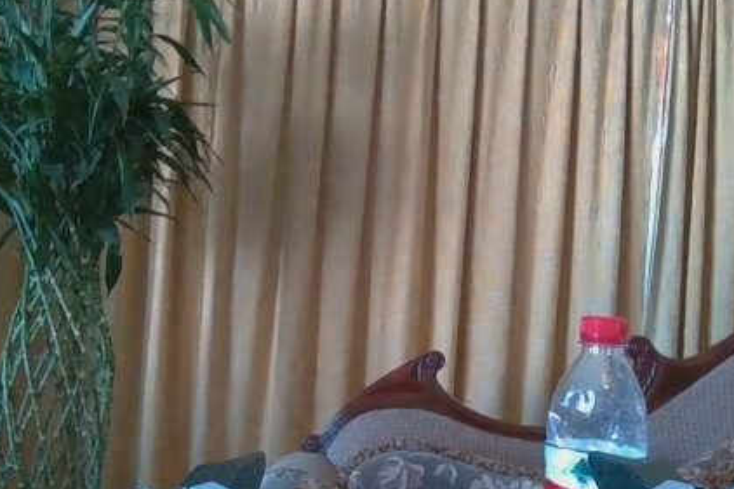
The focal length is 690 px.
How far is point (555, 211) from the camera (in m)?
2.400
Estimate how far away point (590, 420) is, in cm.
45.0
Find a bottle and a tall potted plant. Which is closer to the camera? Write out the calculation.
Bottle: pixel (597, 406), depth ≈ 45.0 cm
Tall potted plant: pixel (56, 101), depth ≈ 172.3 cm
Depths: 45.0 < 172.3
Closer to the camera: bottle
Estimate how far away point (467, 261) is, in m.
2.453
